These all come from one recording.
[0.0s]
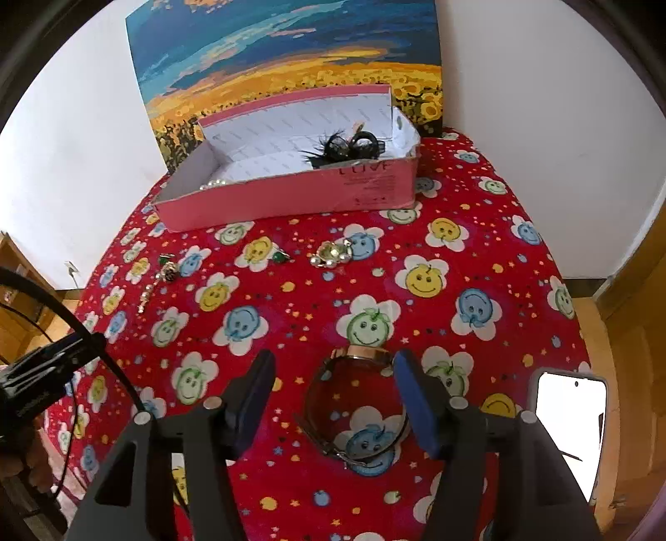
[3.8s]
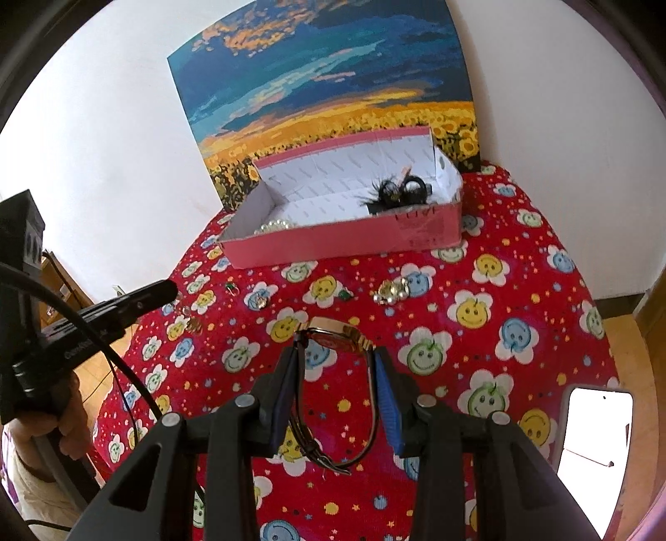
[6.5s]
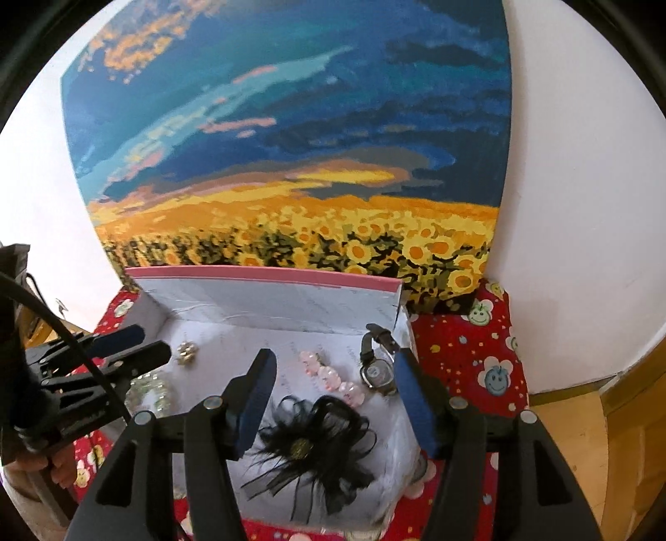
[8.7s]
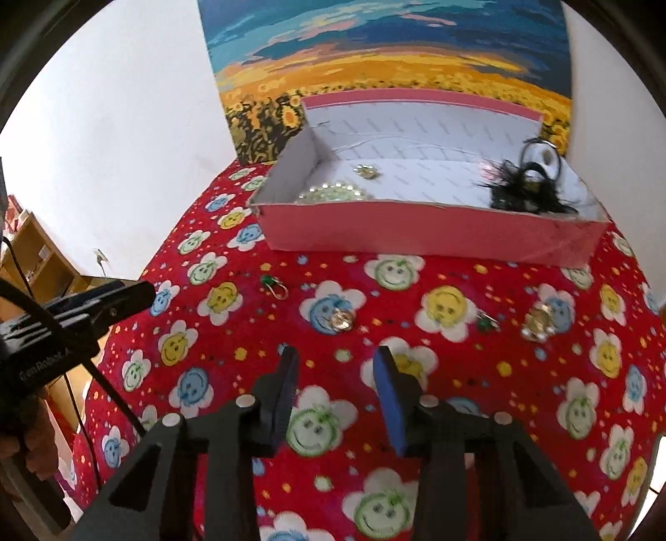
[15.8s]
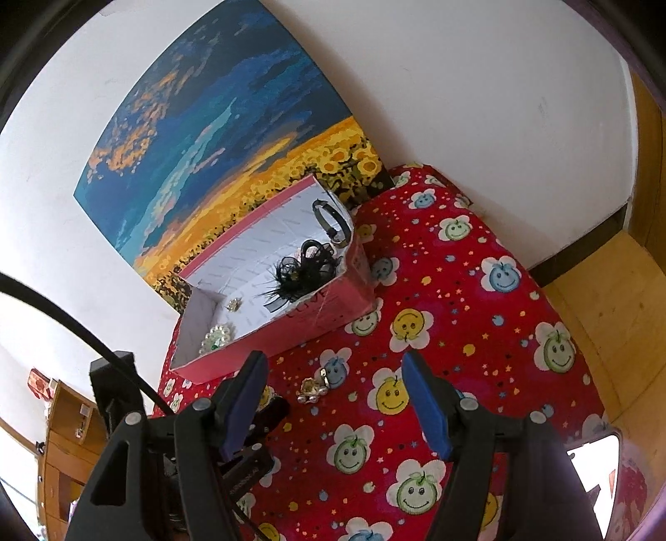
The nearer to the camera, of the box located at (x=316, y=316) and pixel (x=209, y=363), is the box located at (x=316, y=316).
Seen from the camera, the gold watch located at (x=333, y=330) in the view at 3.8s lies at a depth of 11.6cm.
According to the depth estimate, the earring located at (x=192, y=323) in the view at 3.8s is 27.2cm from the camera.
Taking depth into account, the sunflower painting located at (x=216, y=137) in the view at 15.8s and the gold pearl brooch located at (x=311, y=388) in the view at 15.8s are 33.5cm apart.
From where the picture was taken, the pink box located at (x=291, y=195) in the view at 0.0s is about 20.8cm away.
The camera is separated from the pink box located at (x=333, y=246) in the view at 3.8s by 25.5cm.
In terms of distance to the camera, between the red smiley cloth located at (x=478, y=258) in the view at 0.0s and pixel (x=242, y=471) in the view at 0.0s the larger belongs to the red smiley cloth located at (x=478, y=258) in the view at 0.0s.
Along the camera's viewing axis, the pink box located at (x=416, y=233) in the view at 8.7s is 15.4cm out.
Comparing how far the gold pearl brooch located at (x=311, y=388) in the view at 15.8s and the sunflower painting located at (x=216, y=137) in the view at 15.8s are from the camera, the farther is the sunflower painting.
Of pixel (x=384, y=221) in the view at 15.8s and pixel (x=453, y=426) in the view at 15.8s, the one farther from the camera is pixel (x=384, y=221) in the view at 15.8s.
